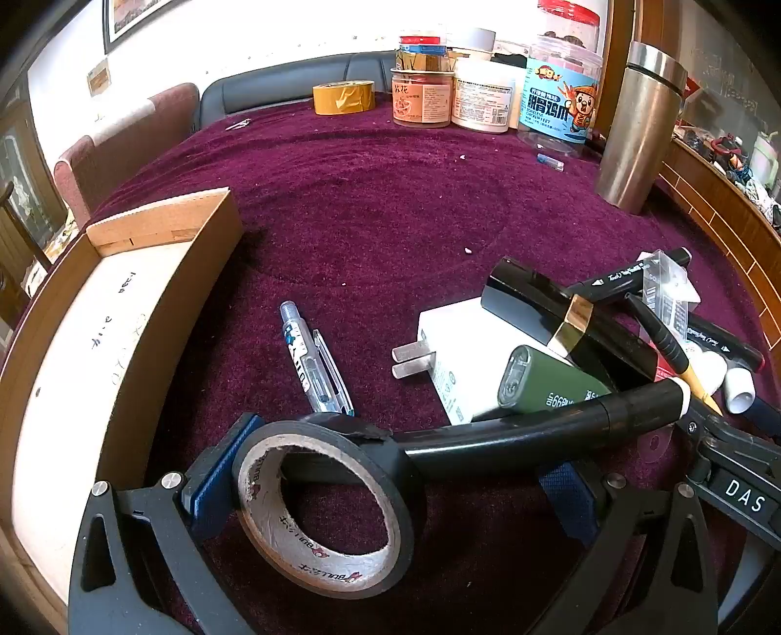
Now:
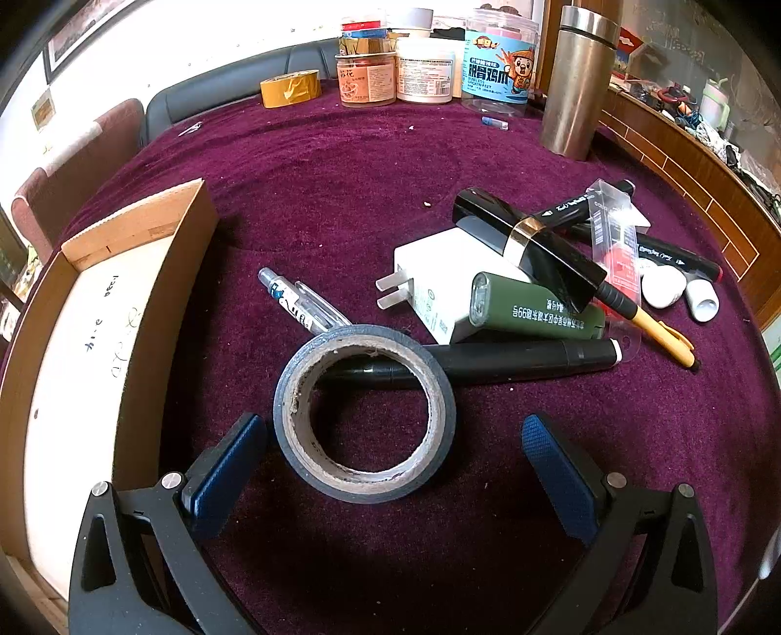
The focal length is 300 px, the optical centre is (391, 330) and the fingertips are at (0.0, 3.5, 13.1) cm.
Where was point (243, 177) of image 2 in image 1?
[278, 188]
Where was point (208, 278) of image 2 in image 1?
[221, 299]
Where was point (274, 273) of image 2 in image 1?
[296, 311]
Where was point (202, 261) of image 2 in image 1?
[218, 277]
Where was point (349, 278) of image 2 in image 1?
[368, 330]
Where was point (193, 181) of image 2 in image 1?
[220, 189]
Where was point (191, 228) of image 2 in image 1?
[208, 242]
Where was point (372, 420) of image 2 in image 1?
[363, 499]
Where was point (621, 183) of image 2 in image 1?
[677, 252]
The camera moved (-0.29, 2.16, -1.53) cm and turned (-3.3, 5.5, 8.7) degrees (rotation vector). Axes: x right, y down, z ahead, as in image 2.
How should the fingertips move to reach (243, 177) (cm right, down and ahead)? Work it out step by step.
In image 1: (278, 188)
Lens distortion: too large to triangulate
Estimated depth ≈ 22.3 cm
Right of the camera ≈ -13.5 cm
Down from the camera ≈ -14.0 cm
Offset = (right, down, depth) - fingertips = (-13.5, -14.0, 22.3) - (0.0, 3.5, 13.1) = (-13.5, -17.5, 9.2) cm
Between the fingers? no
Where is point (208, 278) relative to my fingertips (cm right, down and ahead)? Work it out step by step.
In image 1: (221, 299)
Lens distortion: too large to triangulate
Estimated depth ≈ 15.5 cm
Right of the camera ≈ -11.1 cm
Down from the camera ≈ -3.2 cm
Offset = (right, down, depth) - fingertips = (-11.1, -3.2, 15.5) - (0.0, 3.5, 13.1) = (-11.1, -6.7, 2.4) cm
Between the fingers? no
